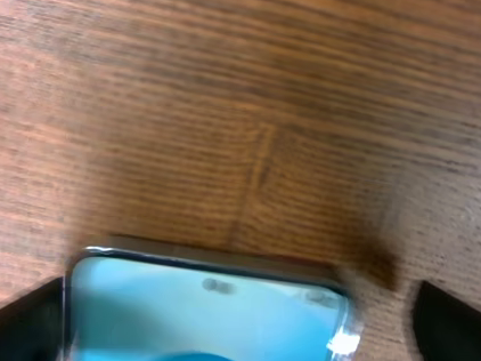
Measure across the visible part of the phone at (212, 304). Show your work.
Physical size ≈ 7.2 cm
Opposite edges: (65, 304), (352, 304)
Apparent size = 352 - 65 = 287 px
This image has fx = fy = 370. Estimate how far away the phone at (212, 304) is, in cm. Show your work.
Depth = focal length × physical size / apparent size = 370 × 7.2 / 287 = 9.3 cm
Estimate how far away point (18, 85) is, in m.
0.084
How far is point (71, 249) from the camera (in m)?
0.096
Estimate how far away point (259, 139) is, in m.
0.090
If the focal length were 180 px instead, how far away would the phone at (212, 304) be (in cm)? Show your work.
Depth = focal length × physical size / apparent size = 180 × 7.2 / 287 = 4.5 cm
